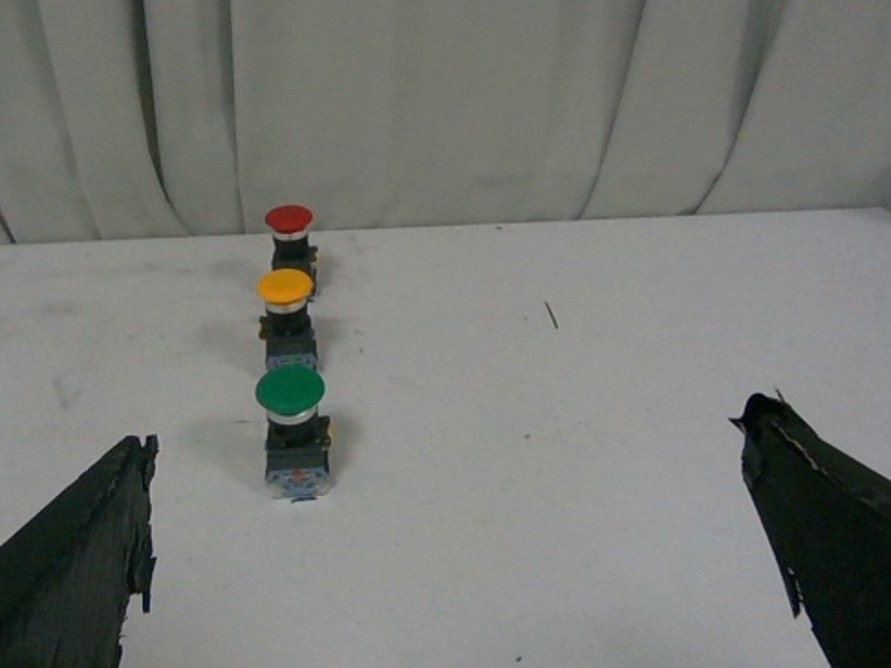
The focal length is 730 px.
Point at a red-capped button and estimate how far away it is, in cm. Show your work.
Location: (288, 220)
Opposite edges: (266, 219), (311, 219)
Size in pixels = 311 - 266 = 45 px
True size ~ 3.7 cm
Distance from the camera = focal length * true size / size in pixels = 730 * 3.7 / 45 = 60.0 cm
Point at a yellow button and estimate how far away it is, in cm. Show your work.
Location: (282, 286)
Opposite edges: (257, 287), (311, 287)
Size in pixels = 311 - 257 = 54 px
True size ~ 3.7 cm
Distance from the camera = focal length * true size / size in pixels = 730 * 3.7 / 54 = 50.0 cm
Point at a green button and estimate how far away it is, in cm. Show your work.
Location: (291, 390)
Opposite edges: (257, 389), (324, 389)
Size in pixels = 324 - 257 = 67 px
True size ~ 3.7 cm
Distance from the camera = focal length * true size / size in pixels = 730 * 3.7 / 67 = 40.3 cm
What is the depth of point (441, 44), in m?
0.608
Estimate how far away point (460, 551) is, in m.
0.398
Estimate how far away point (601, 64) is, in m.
0.624
